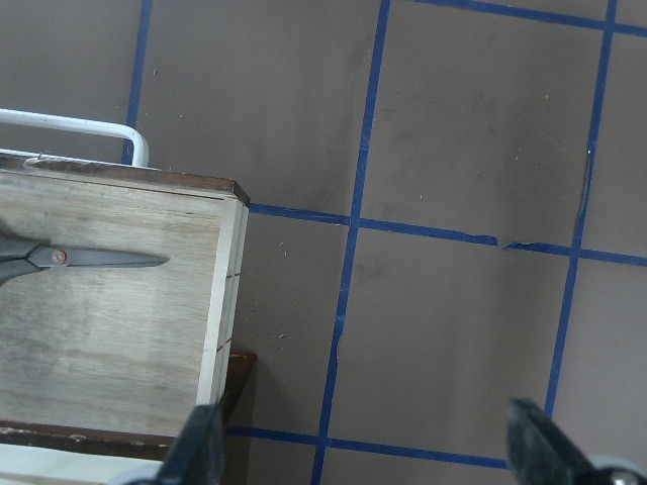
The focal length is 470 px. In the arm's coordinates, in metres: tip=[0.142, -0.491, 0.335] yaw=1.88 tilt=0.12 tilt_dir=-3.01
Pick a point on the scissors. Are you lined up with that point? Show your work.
Scissors: at (23, 257)
Spot straight below the gripper: (333, 304)
Error right in the image ≈ -0.245 m
Error up in the image ≈ 0.058 m
Image right, in the arm's axes = (cos(yaw), sin(yaw)) = (cos(1.88), sin(1.88)) = (-0.304, 0.953)
Image up, in the arm's axes = (-sin(yaw), cos(yaw)) = (-0.953, -0.304)
Move = error right × image right + error up × image up = -0.245 × (-0.304, 0.953) + 0.058 × (-0.953, -0.304) = (0.019, -0.251) m
Goal = tip + move = (0.142, -0.491) + (0.019, -0.251) = (0.161, -0.742) m
Length of the move = √(0.019² + (-0.251)²) = 0.252 m
Lined up (within 0.02 m)? 0.252 ≥ 0.02, so no
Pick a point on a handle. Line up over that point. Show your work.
Handle: at (23, 118)
Spot straight below the gripper: (333, 304)
Error right in the image ≈ -0.231 m
Error up in the image ≈ 0.161 m
Image right, in the arm's axes = (cos(yaw), sin(yaw)) = (cos(1.88), sin(1.88)) = (-0.304, 0.953)
Image up, in the arm's axes = (-sin(yaw), cos(yaw)) = (-0.953, -0.304)
Move = error right × image right + error up × image up = -0.231 × (-0.304, 0.953) + 0.161 × (-0.953, -0.304) = (-0.083, -0.269) m
Goal = tip + move = (0.142, -0.491) + (-0.083, -0.269) = (0.059, -0.760) m
Length of the move = √((-0.083)² + (-0.269)²) = 0.282 m
Lined up before the move (within 0.02 m)? 0.282 ≥ 0.02, so no
